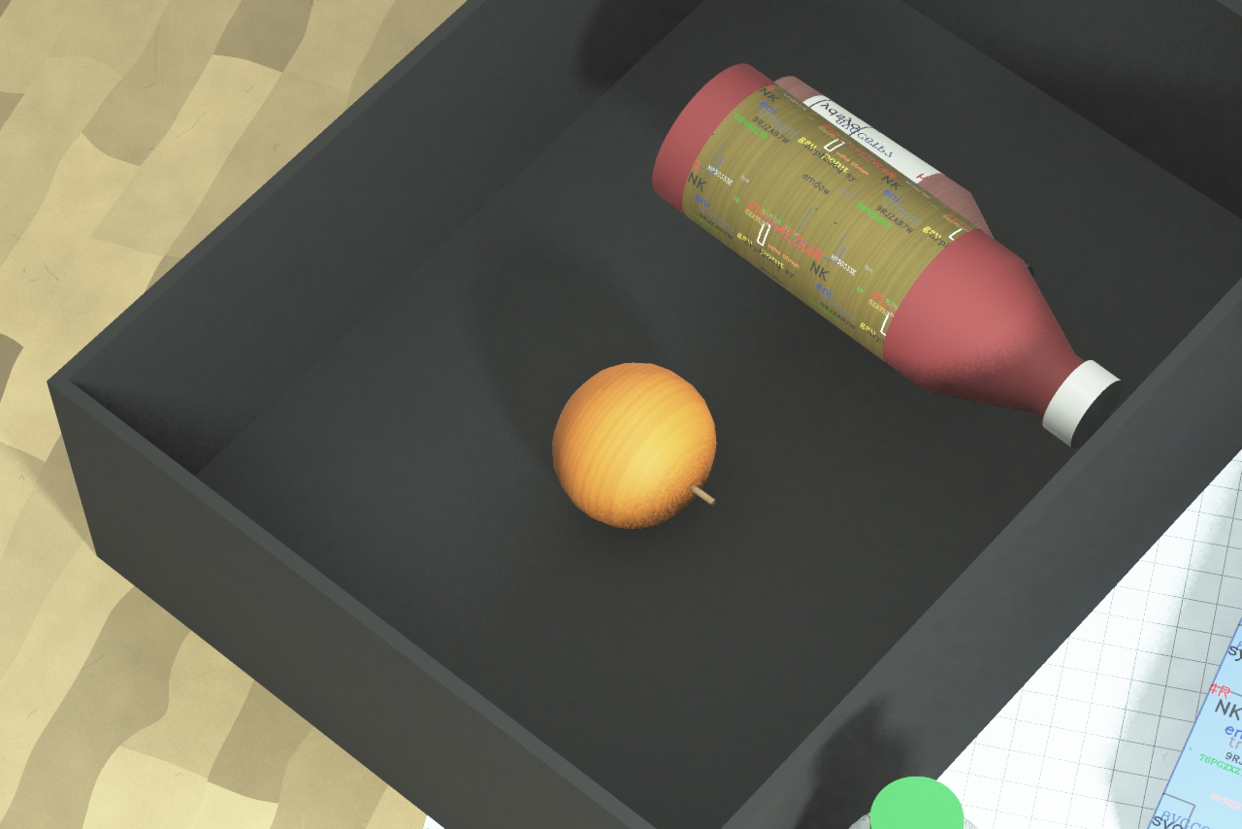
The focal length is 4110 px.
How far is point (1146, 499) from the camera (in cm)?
148.6
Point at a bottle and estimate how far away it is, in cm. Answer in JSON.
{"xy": [875, 253], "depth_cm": 148.6}
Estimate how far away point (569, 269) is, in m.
1.601
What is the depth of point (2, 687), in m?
1.513
